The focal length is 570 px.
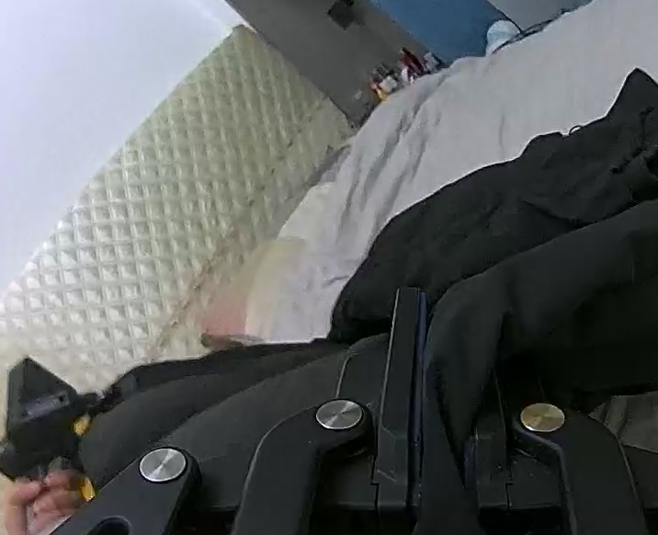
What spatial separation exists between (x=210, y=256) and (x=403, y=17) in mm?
808

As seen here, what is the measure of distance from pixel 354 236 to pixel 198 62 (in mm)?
895

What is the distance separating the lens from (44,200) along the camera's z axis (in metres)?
1.327

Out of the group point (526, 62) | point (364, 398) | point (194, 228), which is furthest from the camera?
point (194, 228)

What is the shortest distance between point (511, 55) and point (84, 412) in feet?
3.485

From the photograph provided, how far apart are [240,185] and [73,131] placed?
489 millimetres

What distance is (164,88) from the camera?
1.563 metres

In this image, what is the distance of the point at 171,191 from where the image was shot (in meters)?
1.404

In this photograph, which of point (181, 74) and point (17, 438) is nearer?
point (17, 438)

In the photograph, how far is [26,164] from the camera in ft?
4.306

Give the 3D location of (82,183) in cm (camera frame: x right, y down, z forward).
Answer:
(-65.8, -19.2, 138.8)

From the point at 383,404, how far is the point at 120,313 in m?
1.305

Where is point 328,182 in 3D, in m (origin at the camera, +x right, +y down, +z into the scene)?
(-0.002, -0.200, 1.333)

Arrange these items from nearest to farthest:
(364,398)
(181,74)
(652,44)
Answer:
(364,398)
(652,44)
(181,74)

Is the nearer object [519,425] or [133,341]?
[519,425]

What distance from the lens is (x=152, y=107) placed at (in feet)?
5.023

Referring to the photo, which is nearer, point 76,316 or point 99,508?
point 99,508

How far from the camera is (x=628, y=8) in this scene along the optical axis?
0.812 meters

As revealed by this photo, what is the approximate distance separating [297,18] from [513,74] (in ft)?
3.189

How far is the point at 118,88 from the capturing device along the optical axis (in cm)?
148.5

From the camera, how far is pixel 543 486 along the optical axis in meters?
0.073

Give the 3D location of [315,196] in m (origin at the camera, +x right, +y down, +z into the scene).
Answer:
(-0.032, -0.165, 1.321)

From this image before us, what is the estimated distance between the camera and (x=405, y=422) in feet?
0.282
